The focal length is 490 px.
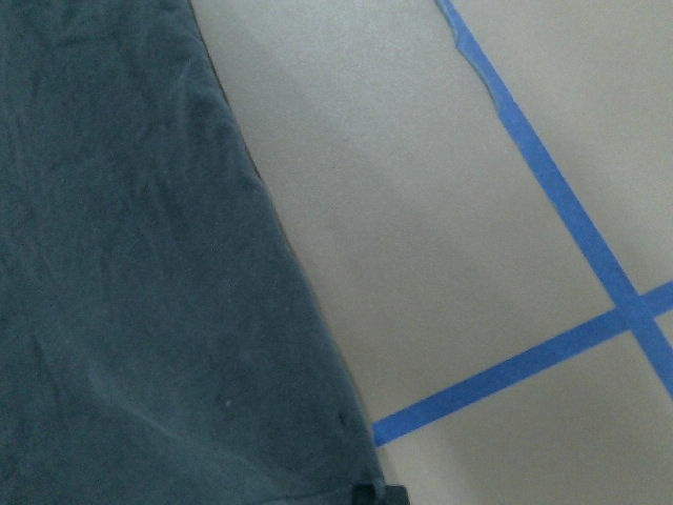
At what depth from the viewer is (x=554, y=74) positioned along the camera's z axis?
0.220 metres

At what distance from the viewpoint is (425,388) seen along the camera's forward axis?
0.212m

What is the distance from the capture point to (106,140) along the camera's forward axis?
26.3 centimetres

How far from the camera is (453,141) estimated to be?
0.226 m

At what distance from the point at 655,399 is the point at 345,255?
140 mm

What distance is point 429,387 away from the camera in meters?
0.211

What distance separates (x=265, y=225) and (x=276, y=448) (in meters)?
0.100

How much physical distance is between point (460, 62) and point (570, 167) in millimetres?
71

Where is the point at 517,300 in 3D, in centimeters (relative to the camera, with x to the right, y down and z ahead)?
(7.7, 2.1, 20.9)

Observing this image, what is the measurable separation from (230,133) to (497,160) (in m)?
0.130

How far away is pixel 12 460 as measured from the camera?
241 mm

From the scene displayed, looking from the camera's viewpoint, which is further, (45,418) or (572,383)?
(45,418)

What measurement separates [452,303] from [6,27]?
0.305 metres

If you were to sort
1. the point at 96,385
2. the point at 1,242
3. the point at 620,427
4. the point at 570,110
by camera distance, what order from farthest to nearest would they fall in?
the point at 1,242 > the point at 96,385 > the point at 570,110 > the point at 620,427

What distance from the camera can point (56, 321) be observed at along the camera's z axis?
0.823 feet

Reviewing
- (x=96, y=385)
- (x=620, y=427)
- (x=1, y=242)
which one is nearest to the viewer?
(x=620, y=427)

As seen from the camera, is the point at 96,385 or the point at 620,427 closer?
the point at 620,427

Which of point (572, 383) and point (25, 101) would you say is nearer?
point (572, 383)

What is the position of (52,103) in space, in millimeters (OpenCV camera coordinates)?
(-162, -84, 275)

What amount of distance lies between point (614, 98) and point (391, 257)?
12.0 centimetres

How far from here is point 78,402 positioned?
0.784 ft

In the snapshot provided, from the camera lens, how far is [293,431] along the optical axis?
207mm

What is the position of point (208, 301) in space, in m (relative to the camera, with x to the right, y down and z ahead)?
(-0.061, 0.024, 0.231)
